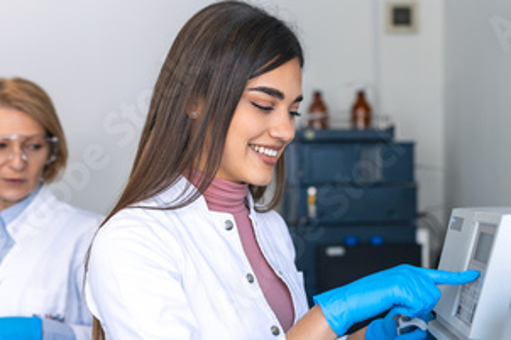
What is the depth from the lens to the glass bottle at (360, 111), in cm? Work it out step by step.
Edges: (361, 89), (361, 129)
True size across the view ≈ 17.5 cm
Size in the image = 129 - 89 = 40 px
Focal length ≈ 680 px
Depth = focal length · true size / size in the image = 680 · 17.5 / 40 = 297.5 cm
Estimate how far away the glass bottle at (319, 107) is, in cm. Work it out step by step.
Edges: (319, 90), (317, 130)
True size across the view ≈ 17.5 cm
Size in the image = √((319 - 317)² + (130 - 90)²) = 40 px
Depth = focal length · true size / size in the image = 680 · 17.5 / 40 = 297.5 cm
